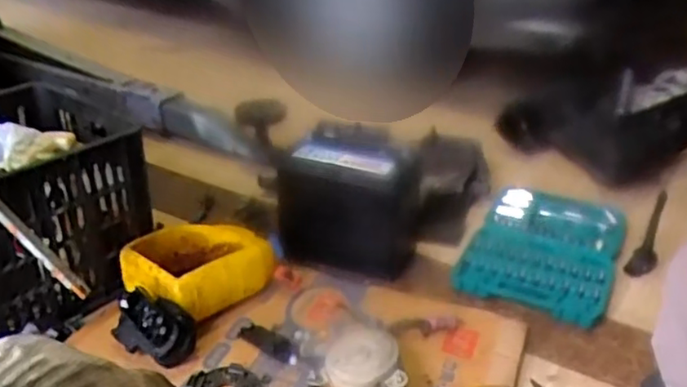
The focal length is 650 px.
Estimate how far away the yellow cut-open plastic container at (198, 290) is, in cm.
103.9
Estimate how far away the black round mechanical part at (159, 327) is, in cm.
92.2
